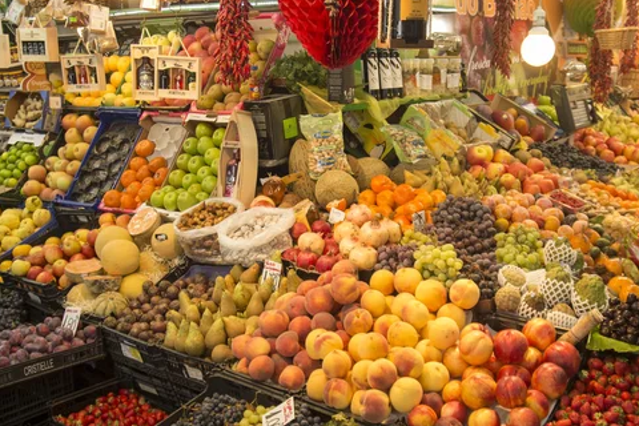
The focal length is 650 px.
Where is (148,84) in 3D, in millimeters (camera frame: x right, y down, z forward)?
(-1242, -933, 4691)

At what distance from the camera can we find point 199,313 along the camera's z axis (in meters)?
3.35

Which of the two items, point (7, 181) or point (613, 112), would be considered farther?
point (613, 112)

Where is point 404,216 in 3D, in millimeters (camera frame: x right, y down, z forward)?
(495, 20, 3770)

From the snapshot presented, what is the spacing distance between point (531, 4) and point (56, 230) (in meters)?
6.60

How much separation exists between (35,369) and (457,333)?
2.14 metres

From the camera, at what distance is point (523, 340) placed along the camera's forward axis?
8.29 ft

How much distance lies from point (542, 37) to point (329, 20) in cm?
308

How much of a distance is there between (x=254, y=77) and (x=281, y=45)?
11.8 inches

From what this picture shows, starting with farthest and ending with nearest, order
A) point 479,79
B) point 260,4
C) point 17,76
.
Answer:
1. point 479,79
2. point 17,76
3. point 260,4

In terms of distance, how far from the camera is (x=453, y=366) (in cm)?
262

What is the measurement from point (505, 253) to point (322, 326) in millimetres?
1092

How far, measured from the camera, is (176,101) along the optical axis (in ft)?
16.3

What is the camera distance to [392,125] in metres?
4.74

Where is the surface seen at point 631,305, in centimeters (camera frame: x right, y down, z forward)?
(124, 37, 255)

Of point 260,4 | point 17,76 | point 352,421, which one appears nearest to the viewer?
point 352,421

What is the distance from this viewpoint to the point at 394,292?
313 cm

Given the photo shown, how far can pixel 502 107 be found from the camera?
6.42m

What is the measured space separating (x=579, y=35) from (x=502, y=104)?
12.1 ft

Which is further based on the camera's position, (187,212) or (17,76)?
(17,76)

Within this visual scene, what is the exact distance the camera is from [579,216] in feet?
13.4

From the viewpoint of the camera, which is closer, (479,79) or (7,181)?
(7,181)

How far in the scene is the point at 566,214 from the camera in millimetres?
4310
